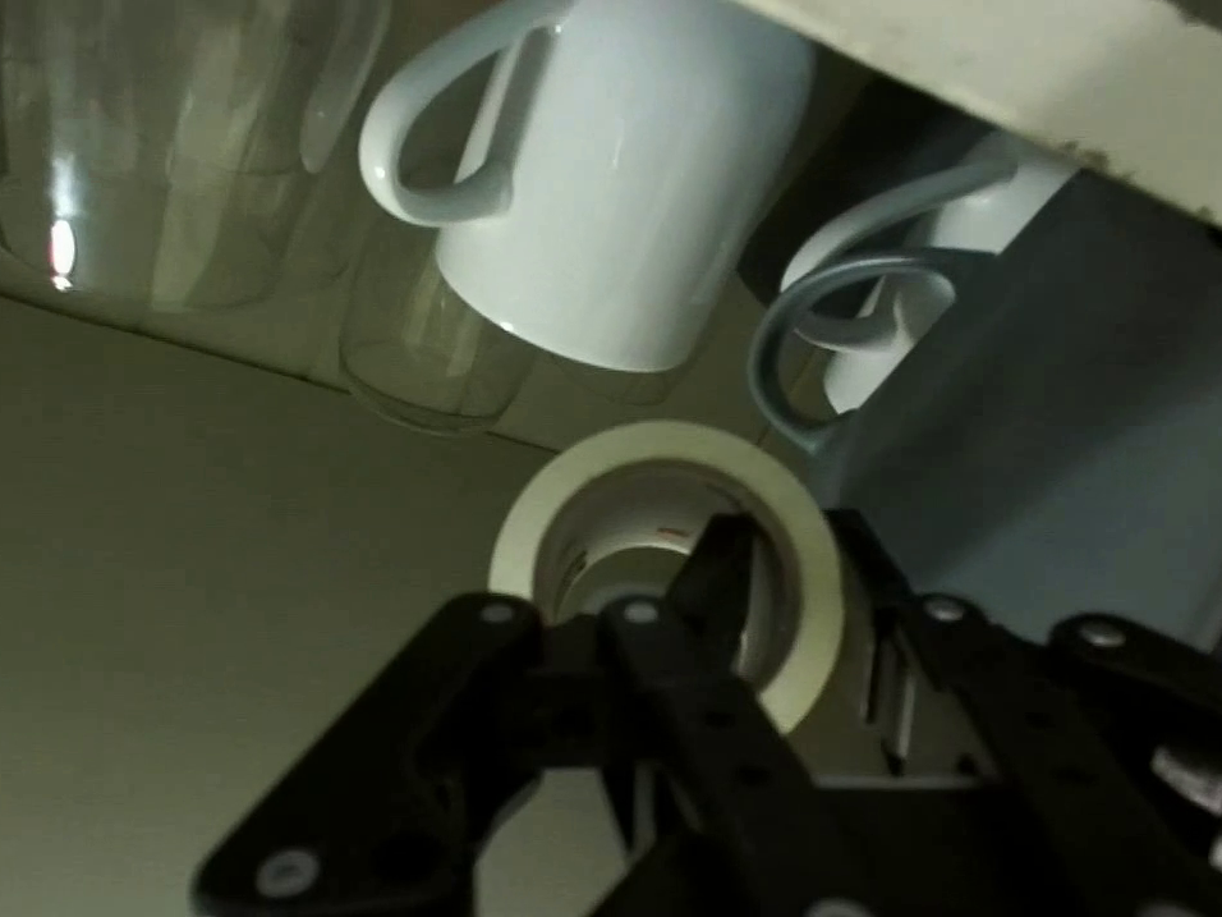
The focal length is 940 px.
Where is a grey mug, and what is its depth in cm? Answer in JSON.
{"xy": [1067, 418], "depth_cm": 18.2}
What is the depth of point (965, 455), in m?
0.192
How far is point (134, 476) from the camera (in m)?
0.379
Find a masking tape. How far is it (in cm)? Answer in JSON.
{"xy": [658, 445], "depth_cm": 16.8}
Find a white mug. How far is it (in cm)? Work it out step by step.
Location: (626, 188)
Opposite edges: (423, 52), (749, 238)
Apparent size = √((749 − 423)² + (238 − 52)²) = 375 px
Real size ≈ 9.6 cm
Depth = focal length × real size / apparent size = 940 × 9.6 / 375 = 24.1 cm
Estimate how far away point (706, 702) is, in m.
0.098
